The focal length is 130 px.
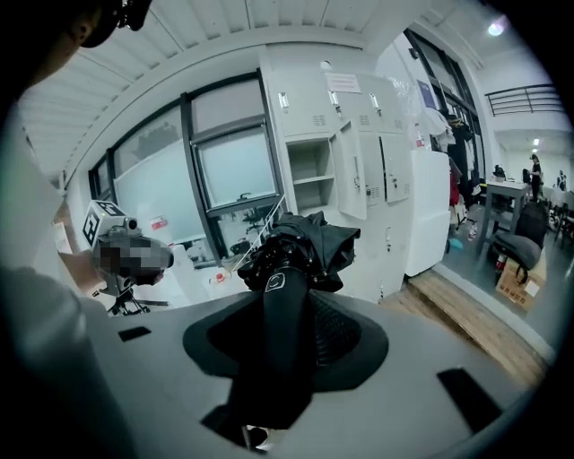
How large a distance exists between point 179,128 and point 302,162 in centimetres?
158.3

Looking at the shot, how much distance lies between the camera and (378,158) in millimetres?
682

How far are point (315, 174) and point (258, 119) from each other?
2.781 ft

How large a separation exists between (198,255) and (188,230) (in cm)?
36.6

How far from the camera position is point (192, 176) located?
1240mm

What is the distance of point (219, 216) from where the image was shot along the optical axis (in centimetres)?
152.8

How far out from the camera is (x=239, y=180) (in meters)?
1.398

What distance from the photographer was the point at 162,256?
164mm

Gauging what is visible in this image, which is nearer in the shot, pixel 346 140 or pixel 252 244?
pixel 346 140

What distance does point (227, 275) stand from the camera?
1.191m

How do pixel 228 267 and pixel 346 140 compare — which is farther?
pixel 228 267

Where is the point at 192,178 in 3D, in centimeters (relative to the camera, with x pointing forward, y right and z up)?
(124.9, -103.5, 53.3)

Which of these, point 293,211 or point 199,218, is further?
point 199,218

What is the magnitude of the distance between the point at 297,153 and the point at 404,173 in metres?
0.807

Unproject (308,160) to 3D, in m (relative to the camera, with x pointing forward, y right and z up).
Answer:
(1.045, 0.177, 0.562)

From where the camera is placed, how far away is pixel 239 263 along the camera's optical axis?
1.420 m

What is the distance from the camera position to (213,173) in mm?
1356
